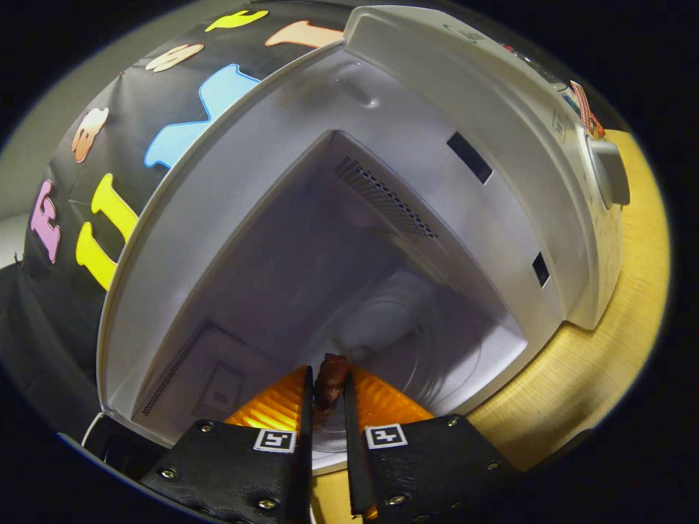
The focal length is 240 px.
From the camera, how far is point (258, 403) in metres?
0.080

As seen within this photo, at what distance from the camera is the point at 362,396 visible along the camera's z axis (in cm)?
9.5

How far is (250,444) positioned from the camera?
47mm

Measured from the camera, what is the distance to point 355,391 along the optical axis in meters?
0.098

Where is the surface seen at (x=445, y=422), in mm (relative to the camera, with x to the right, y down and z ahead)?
(36, 63, 60)

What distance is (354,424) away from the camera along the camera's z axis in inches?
2.73

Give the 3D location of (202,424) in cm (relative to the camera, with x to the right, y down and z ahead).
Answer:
(-4.8, 6.4, 5.0)

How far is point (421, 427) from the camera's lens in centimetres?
5.9

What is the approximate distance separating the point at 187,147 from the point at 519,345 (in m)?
0.606

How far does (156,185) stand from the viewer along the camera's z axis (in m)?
0.365

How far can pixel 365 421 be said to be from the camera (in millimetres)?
74

